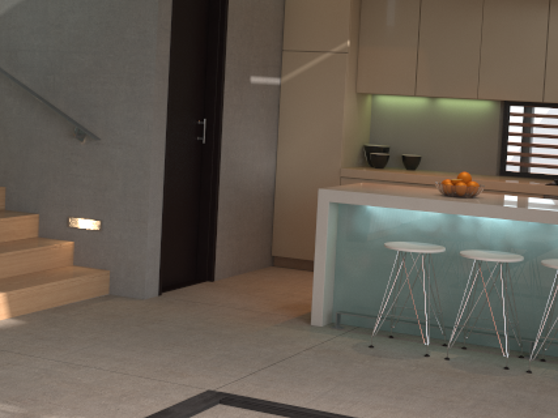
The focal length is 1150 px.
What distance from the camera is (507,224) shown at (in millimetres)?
7184

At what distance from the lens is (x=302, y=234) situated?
9848mm

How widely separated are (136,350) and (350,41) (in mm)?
3968

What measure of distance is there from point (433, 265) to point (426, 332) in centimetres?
45

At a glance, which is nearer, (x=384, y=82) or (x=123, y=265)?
(x=123, y=265)

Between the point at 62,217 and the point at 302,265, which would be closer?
the point at 62,217

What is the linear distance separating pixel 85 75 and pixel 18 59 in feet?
2.01

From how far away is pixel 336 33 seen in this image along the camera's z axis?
377 inches

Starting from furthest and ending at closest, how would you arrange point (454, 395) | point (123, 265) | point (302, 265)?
1. point (302, 265)
2. point (123, 265)
3. point (454, 395)

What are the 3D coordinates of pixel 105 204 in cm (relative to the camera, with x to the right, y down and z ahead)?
(-125, -3, 825)

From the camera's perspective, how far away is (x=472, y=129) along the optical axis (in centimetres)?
979

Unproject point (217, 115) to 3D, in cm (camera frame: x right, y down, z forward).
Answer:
(-48, -73, 893)

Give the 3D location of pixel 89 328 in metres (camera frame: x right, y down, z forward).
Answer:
(-1.17, 0.74, 7.12)

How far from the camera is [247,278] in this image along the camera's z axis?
930 centimetres

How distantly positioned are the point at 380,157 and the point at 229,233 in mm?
1500

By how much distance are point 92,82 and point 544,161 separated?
3.88 metres

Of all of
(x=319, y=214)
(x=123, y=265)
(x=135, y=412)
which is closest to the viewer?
(x=135, y=412)

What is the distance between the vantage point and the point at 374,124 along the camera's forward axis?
10.2 m

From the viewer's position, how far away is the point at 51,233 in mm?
8474

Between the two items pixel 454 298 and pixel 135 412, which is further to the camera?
pixel 454 298

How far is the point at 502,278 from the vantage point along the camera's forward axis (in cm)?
722

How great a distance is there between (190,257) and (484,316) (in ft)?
8.58

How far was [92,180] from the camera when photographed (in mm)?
8286
